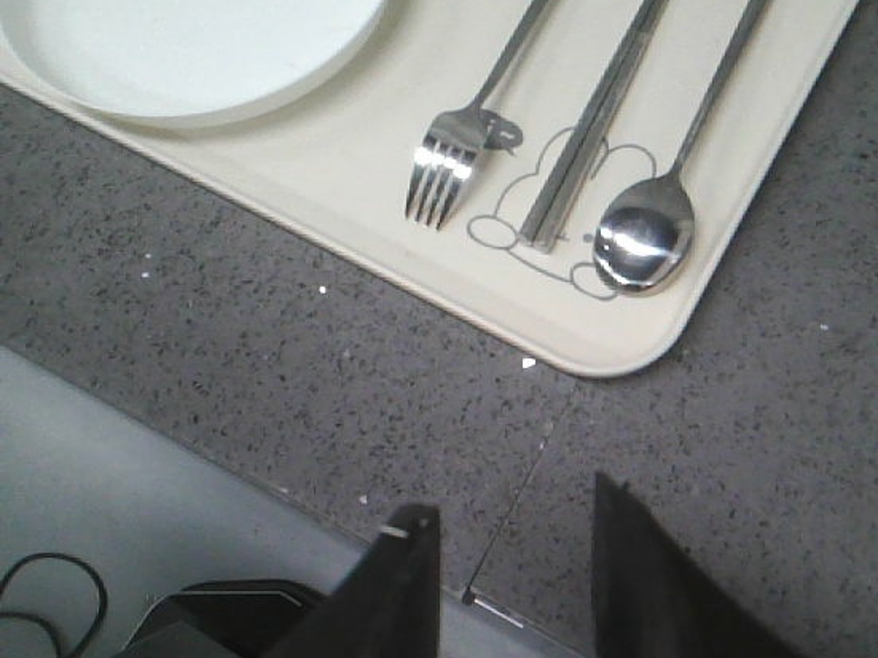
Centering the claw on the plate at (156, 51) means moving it 0.161 meters to the left and 0.069 meters up.
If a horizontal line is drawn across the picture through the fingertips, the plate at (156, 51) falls above it.
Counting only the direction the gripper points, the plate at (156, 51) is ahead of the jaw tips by 0.279 meters.
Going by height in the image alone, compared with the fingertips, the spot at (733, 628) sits lower.
